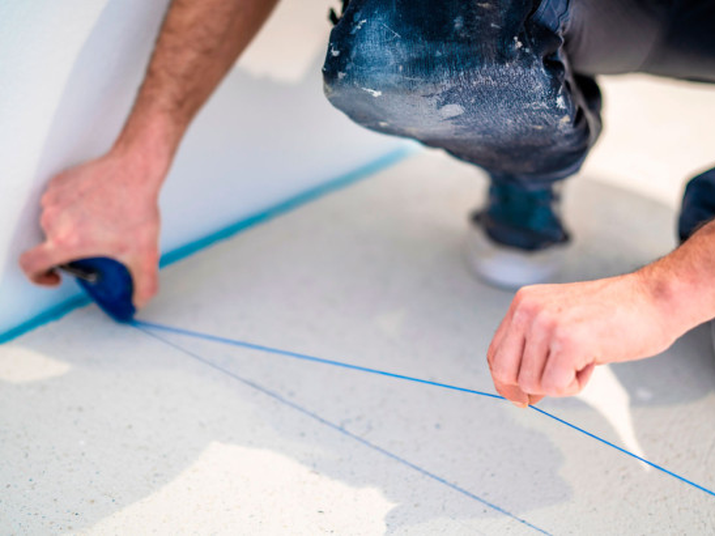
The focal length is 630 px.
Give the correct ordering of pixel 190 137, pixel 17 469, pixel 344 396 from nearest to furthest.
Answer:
pixel 17 469 < pixel 344 396 < pixel 190 137

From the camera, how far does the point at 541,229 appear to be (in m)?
1.01

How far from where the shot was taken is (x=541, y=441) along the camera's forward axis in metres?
0.74

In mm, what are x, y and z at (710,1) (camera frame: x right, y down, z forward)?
(419, -316, 738)

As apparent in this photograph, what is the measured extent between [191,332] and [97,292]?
13 centimetres

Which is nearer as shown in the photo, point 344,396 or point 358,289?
point 344,396

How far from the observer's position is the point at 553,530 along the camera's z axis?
2.10 ft

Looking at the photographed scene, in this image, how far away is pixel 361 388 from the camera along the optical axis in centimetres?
81

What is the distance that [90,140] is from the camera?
0.85 m

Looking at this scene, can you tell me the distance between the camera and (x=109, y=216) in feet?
2.57

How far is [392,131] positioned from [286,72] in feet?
1.08

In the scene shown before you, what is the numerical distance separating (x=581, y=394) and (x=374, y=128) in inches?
17.5

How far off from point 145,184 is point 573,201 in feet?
2.69

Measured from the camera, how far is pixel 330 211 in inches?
47.1

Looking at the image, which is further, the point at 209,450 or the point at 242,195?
the point at 242,195

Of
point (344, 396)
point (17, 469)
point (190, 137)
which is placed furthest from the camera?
point (190, 137)

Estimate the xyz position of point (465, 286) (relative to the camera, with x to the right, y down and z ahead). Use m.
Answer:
(0.18, 0.03, 1.01)

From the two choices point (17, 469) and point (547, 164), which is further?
point (547, 164)

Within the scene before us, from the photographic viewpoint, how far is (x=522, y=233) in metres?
1.01

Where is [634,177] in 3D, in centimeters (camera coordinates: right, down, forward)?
(59, -19, 132)

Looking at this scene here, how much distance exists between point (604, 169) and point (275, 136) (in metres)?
0.72

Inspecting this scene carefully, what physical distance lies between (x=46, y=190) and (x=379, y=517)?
0.59 metres

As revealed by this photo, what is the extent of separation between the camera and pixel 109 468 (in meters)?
0.68
